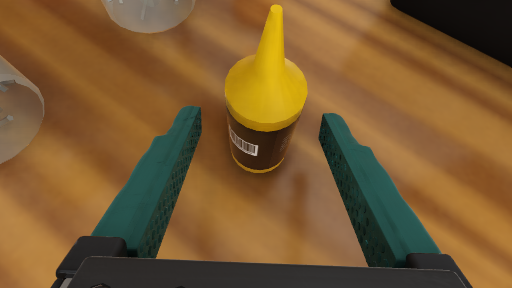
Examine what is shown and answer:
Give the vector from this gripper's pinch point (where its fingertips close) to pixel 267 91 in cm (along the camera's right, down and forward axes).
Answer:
(0.2, -1.0, -4.5)

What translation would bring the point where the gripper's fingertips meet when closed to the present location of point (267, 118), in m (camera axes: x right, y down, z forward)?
(0.002, 0.001, -0.039)

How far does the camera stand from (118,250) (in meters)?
0.072

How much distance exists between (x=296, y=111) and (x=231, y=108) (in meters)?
0.030

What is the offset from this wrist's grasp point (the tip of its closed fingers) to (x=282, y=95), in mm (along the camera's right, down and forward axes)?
(9, -9, -42)

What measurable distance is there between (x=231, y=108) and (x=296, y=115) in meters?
0.031

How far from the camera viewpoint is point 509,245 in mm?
191

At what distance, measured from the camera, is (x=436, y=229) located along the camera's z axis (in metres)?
0.193

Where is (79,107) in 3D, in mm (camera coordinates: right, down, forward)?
(-134, -28, 218)

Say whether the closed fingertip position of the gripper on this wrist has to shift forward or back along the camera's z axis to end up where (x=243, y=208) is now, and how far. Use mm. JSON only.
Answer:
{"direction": "forward", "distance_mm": 26}

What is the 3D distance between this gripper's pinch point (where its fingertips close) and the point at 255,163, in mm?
28

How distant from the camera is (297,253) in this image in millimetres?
184

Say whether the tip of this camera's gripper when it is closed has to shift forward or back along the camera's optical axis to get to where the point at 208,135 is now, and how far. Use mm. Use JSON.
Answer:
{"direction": "forward", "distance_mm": 46}

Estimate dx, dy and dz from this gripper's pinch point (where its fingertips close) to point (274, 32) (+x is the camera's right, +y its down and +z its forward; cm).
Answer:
(0.4, -2.7, -6.6)

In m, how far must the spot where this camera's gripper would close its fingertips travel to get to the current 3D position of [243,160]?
0.030

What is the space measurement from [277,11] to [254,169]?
114mm

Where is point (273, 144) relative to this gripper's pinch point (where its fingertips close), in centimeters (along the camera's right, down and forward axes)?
(0.6, 1.3, -1.4)

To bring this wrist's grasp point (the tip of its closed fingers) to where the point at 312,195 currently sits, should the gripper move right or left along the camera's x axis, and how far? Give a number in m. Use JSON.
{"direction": "right", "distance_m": 0.036}

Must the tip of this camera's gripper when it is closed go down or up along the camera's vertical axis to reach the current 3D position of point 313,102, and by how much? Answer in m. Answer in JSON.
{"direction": "up", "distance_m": 0.021}

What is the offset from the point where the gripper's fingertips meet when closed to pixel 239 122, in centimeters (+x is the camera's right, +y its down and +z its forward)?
(-1.1, 0.2, -2.9)
